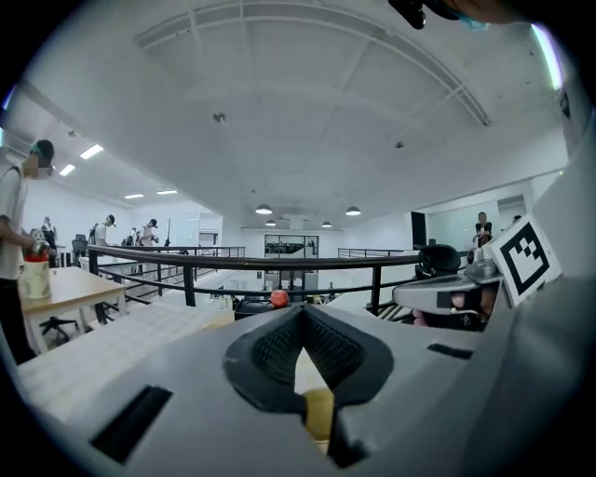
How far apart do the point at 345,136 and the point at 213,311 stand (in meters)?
3.80

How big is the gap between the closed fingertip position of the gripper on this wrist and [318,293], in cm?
95.5

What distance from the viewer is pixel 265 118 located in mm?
2305

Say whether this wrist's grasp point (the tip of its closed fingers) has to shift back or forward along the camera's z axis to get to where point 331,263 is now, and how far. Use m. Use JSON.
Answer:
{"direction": "forward", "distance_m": 0.842}

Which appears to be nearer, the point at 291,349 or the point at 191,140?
the point at 291,349

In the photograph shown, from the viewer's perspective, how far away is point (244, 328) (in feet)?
0.23

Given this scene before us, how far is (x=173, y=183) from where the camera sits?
2.13m

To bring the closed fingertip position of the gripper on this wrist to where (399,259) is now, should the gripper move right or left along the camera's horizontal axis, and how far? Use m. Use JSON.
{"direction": "right", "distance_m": 0.855}

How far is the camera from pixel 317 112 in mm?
2224

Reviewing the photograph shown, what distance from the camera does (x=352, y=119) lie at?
7.572 feet

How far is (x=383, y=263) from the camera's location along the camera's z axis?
101.6cm

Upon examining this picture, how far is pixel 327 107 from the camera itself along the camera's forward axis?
6.929 ft

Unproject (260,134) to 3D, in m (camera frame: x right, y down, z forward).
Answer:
(-0.880, -2.299, 2.681)

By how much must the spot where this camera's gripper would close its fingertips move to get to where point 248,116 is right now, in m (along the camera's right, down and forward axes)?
(-1.031, -2.449, 2.090)

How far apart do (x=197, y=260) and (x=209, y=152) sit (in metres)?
3.07

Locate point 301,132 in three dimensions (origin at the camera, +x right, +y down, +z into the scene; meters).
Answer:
(0.037, -2.343, 2.729)

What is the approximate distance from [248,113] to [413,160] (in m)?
3.68

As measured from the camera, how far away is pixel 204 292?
0.87 m

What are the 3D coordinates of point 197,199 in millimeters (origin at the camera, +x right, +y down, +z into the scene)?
(-2576, -947, 3050)

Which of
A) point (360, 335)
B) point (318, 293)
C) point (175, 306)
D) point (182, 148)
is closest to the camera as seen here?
point (360, 335)

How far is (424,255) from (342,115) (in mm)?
3006

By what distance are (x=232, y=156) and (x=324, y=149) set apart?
2.41m

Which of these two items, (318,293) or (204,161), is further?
(204,161)

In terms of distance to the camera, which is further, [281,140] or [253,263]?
[281,140]

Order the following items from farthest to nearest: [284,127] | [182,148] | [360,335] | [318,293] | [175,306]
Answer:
1. [284,127]
2. [182,148]
3. [318,293]
4. [175,306]
5. [360,335]

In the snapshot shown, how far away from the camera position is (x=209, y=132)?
7.551 feet

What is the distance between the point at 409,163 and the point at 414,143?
65.7 cm
